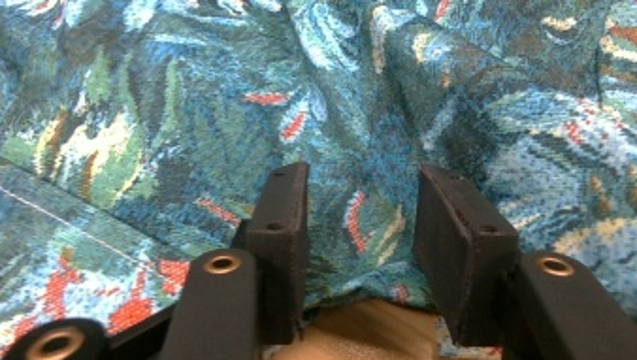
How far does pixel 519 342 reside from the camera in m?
0.07

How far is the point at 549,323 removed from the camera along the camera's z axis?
58 millimetres

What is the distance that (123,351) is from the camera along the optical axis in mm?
61

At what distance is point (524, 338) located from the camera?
2.65 inches

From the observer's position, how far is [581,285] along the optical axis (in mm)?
64

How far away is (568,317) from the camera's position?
5.8 centimetres

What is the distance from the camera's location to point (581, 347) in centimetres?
5.3
